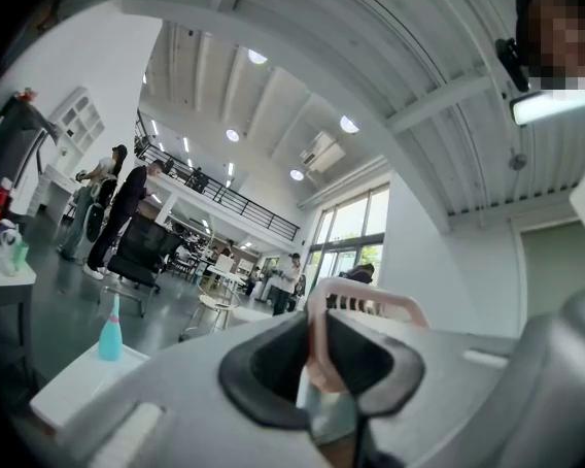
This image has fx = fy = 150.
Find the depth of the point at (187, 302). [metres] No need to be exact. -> ~2.2 m
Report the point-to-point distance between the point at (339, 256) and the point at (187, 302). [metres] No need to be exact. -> ~3.9 m
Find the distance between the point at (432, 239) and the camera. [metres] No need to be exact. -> ~2.1 m
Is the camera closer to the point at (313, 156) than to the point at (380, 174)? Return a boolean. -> false
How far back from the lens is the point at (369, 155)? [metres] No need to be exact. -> ~4.4 m
